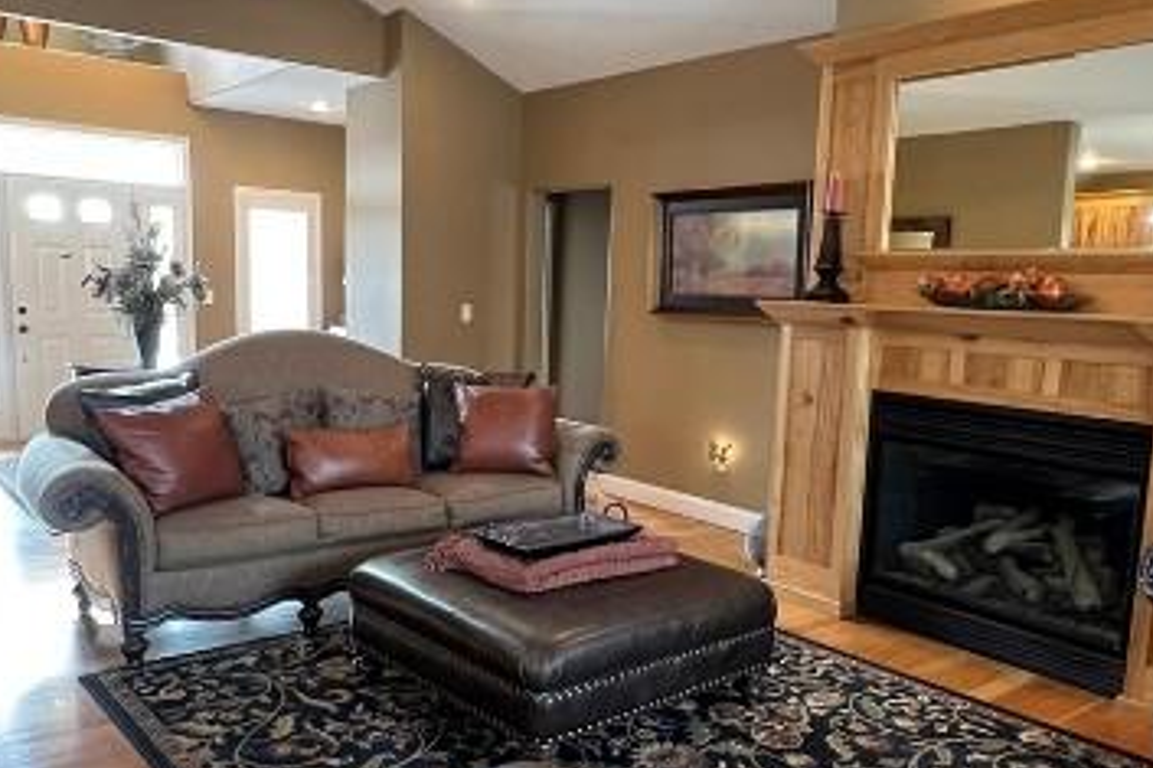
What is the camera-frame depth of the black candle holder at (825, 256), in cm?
434.4
